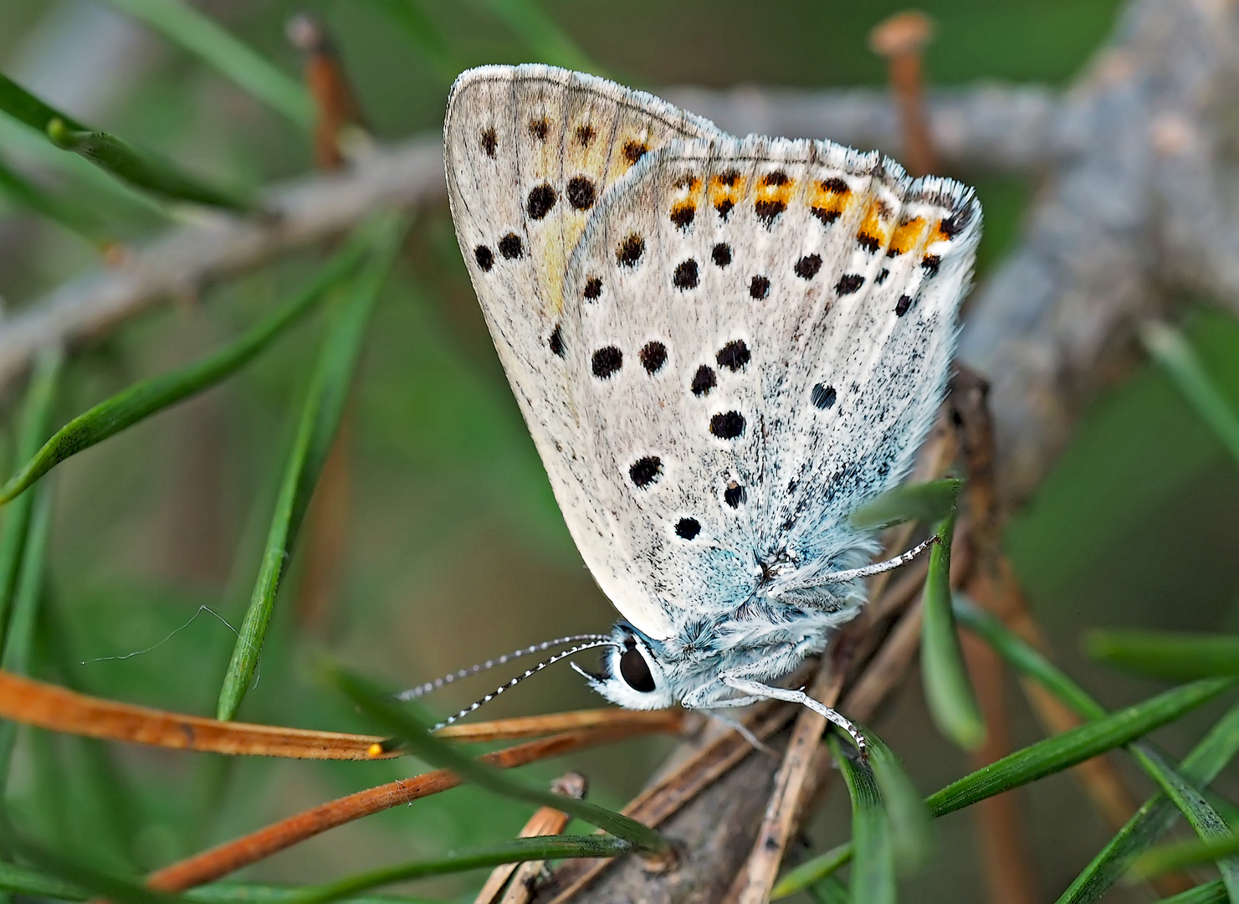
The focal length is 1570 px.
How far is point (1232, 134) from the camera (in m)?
0.04
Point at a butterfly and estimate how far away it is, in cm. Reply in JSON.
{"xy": [706, 358], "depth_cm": 4.3}
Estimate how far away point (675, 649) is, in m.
0.04
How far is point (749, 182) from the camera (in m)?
0.04
